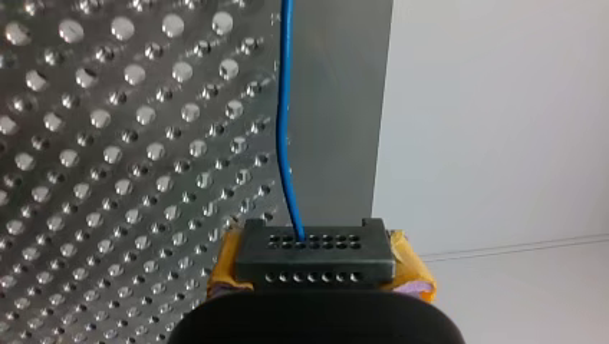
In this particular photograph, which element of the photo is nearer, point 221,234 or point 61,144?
point 61,144

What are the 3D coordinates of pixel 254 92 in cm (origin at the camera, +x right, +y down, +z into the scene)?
(-2.4, -4.2, 19.9)

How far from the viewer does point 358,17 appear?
0.185 m

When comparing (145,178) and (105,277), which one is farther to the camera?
(105,277)

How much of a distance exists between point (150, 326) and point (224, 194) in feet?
0.394

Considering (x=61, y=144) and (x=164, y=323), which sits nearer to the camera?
(x=61, y=144)

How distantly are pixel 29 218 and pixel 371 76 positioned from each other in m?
0.188

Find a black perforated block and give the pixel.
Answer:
(316, 254)

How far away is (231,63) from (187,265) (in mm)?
130

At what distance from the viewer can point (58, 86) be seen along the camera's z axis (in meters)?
0.186

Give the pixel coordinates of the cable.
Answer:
[285,122]

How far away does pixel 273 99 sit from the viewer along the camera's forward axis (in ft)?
0.664

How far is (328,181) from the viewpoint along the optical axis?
9.28 inches

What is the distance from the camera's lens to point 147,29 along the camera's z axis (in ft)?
0.580

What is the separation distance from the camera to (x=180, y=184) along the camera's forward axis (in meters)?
0.224

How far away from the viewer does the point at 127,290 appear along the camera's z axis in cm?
26.8

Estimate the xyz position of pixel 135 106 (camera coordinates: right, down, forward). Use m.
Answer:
(-0.077, -0.035, 0.196)

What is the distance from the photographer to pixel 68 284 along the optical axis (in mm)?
258
